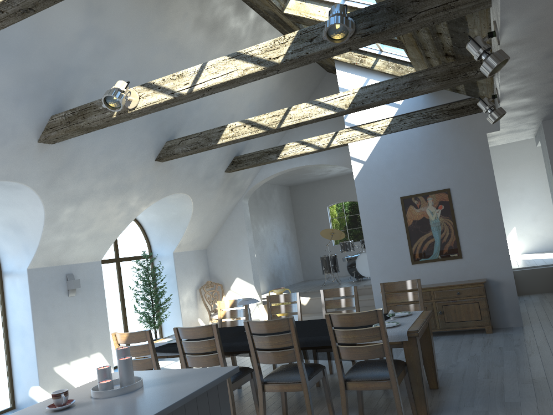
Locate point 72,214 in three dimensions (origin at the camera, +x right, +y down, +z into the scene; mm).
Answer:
(-2704, 99, 6515)

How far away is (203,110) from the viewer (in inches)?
284

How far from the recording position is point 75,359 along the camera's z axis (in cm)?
699

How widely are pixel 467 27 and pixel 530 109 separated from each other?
6.61ft

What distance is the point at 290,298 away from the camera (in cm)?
622

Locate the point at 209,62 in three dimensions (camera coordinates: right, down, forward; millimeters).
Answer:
(-605, -1303, 4417)

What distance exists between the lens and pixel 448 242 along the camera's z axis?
7.28m

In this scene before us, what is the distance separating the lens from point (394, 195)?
7626mm

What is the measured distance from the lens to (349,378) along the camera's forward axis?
156 inches

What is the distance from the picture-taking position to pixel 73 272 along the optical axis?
7225 millimetres

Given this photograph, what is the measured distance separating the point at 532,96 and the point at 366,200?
3.08 meters

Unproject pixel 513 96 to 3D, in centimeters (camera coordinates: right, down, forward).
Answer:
(246, -115, 509)

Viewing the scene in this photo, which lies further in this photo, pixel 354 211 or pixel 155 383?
pixel 354 211

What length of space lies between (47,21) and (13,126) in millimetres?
1138

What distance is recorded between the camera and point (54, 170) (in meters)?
5.76

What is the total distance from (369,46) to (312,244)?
8248mm

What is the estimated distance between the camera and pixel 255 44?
713cm

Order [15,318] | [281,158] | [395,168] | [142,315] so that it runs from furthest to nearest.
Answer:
[142,315] > [281,158] > [395,168] > [15,318]

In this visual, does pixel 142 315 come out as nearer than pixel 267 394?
No

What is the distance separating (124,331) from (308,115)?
17.0ft

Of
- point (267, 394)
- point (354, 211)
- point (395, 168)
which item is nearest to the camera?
point (267, 394)

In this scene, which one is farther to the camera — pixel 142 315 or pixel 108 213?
pixel 142 315

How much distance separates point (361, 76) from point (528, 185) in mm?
7111
